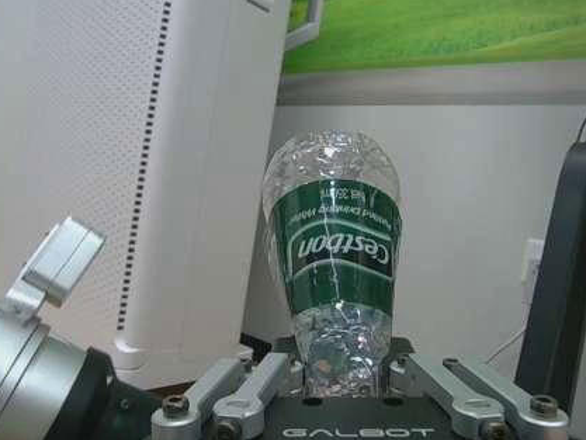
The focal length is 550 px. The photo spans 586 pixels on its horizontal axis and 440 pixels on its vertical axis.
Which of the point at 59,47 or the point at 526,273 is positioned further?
the point at 59,47

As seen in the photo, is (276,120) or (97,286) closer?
(97,286)

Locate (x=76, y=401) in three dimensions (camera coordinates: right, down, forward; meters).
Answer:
(-0.111, 0.093, 0.284)

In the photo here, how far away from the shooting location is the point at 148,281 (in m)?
0.978

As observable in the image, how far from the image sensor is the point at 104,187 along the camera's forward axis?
3.384 feet

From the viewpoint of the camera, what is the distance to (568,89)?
99.9cm

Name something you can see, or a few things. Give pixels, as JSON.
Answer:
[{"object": "bottle", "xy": [333, 250]}]

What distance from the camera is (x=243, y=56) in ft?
3.513

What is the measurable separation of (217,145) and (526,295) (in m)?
0.643

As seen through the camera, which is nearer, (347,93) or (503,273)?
(503,273)

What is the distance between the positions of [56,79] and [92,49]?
14.8cm

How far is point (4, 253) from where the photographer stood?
1.340m

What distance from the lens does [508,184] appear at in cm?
106.0

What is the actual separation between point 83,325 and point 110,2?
24.45 inches

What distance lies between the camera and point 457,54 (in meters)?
1.153

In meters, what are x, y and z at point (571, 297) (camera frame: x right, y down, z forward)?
(0.433, 0.121, 0.837)

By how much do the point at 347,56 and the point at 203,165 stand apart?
1.734 feet

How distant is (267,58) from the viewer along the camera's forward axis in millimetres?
1119
